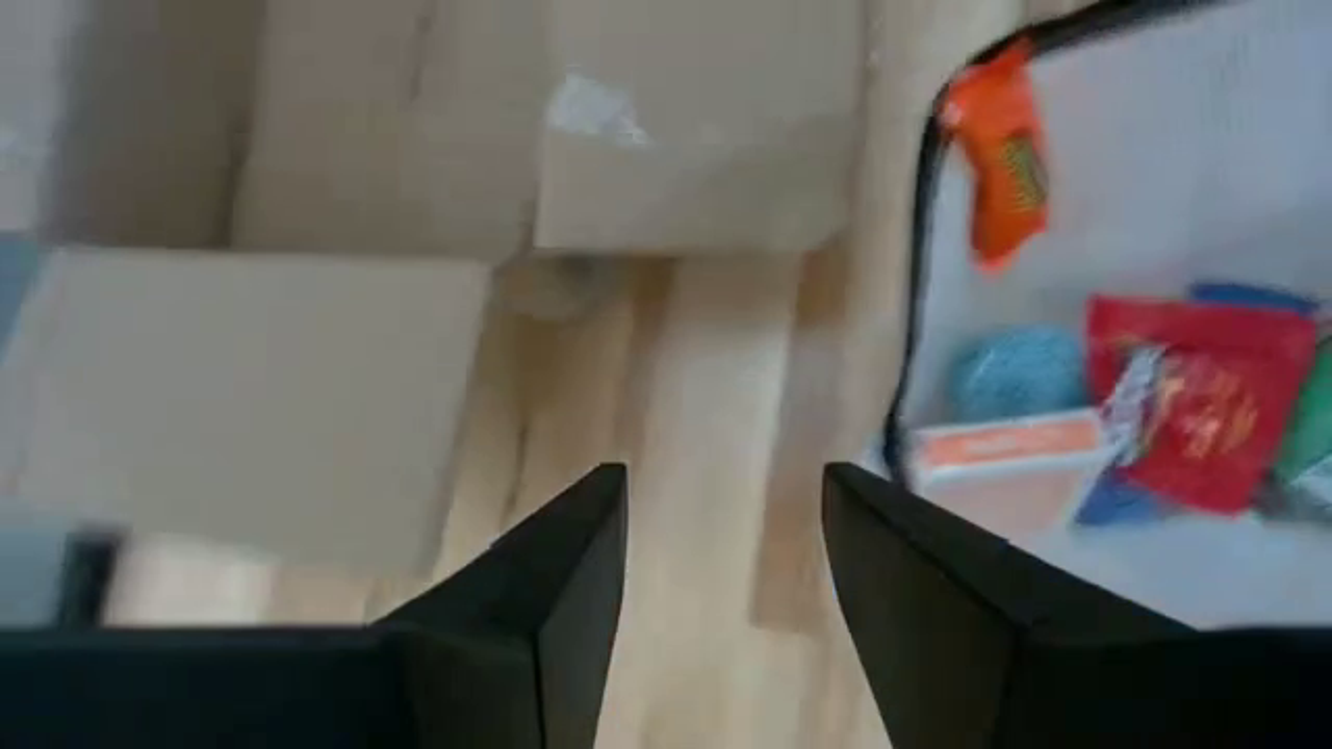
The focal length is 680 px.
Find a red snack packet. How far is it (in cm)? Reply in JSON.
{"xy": [1237, 356], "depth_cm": 25.2}
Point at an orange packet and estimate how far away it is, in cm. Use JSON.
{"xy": [987, 117], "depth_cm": 25.5}
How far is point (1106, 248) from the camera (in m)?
0.322
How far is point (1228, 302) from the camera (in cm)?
28.2
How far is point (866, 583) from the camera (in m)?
0.089
